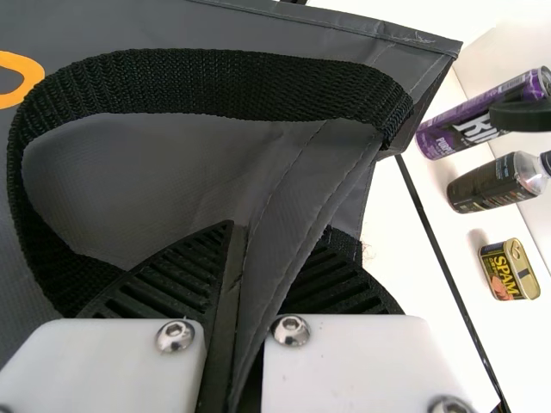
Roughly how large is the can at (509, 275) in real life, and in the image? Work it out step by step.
True size ≈ 9.3 cm
Edges: (497, 243), (519, 299)
Apparent size = √((519 − 497)² + (299 − 243)²) = 60 px
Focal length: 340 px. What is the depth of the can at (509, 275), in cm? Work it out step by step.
Depth = focal length × true size / apparent size = 340 × 9.3 / 60 = 52.7 cm
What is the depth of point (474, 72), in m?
0.715
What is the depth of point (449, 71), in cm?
73.6
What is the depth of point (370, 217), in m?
0.486
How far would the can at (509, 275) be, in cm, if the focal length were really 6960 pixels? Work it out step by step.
Depth = focal length × true size / apparent size = 6960 × 9.3 / 60 = 1078.8 cm
